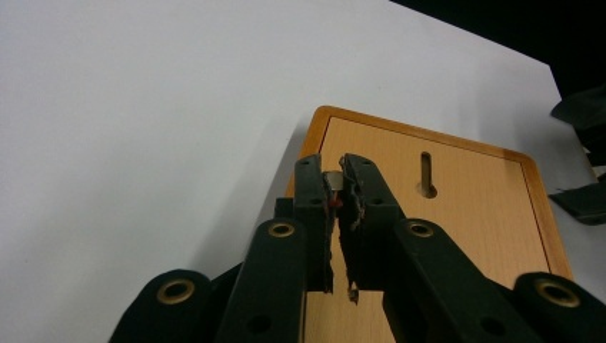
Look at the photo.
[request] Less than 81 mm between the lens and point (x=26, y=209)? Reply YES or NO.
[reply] NO.
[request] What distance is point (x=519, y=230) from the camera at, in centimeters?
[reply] Approximately 12.5 cm.
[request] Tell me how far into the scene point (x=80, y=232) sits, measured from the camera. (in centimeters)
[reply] It's about 12.4 cm away.
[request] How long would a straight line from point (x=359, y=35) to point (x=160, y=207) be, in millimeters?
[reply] I'd say 227 mm.
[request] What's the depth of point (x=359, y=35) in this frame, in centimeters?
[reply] Roughly 27.8 cm from the viewpoint.
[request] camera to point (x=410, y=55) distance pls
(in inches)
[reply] It's 11.0 in away.
